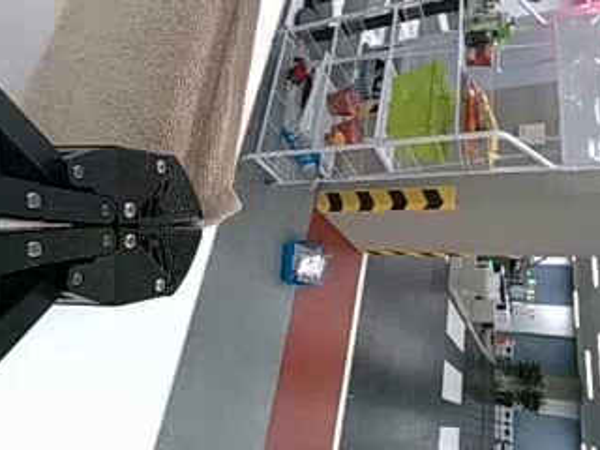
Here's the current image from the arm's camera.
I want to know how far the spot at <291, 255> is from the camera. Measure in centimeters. The camera sees the spot at <291, 255> at a depth of 207.1 centimeters.
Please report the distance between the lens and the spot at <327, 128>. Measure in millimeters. The spot at <327, 128> is at a depth of 1726 millimeters.
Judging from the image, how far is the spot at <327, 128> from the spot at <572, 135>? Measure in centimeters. The direct distance between the spot at <327, 128> and the spot at <572, 135> works out to 94.8 centimeters.
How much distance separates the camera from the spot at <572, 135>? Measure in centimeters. The camera sees the spot at <572, 135> at a depth of 140.7 centimeters.
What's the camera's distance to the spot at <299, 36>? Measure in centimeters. The estimated depth of the spot at <299, 36> from the camera is 220.1 centimeters.
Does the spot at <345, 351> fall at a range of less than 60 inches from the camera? nope
